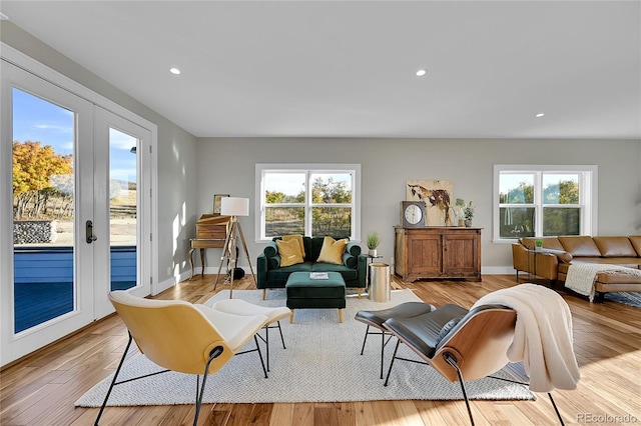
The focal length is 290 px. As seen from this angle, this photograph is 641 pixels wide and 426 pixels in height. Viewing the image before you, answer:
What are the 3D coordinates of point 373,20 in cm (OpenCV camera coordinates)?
(39, -144, 216)

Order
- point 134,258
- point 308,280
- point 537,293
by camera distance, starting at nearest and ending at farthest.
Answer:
point 537,293, point 308,280, point 134,258

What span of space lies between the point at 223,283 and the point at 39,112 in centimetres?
322

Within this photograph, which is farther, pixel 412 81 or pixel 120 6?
pixel 412 81

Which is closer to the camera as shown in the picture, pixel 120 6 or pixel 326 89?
pixel 120 6

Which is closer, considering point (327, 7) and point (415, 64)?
point (327, 7)

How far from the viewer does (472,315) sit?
1417 mm

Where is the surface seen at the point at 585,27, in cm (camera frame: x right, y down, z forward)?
(205, -144, 224)

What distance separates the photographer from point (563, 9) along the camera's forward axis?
2037 millimetres

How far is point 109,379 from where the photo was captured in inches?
81.6

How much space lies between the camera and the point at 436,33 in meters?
2.32

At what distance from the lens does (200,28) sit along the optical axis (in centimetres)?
227

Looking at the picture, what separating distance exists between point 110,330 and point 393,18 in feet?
12.6

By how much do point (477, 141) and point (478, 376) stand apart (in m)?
5.14

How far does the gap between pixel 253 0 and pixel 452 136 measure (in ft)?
15.2

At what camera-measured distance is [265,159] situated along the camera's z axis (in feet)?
18.4

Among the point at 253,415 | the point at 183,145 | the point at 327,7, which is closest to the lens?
the point at 253,415

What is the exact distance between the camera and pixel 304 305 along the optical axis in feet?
9.93

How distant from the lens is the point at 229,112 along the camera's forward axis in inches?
165

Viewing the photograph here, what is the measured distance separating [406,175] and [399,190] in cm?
32

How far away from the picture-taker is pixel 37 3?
203cm

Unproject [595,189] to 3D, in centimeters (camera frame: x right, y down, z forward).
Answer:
(533, -46, 561)

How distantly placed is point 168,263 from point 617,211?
8.29m
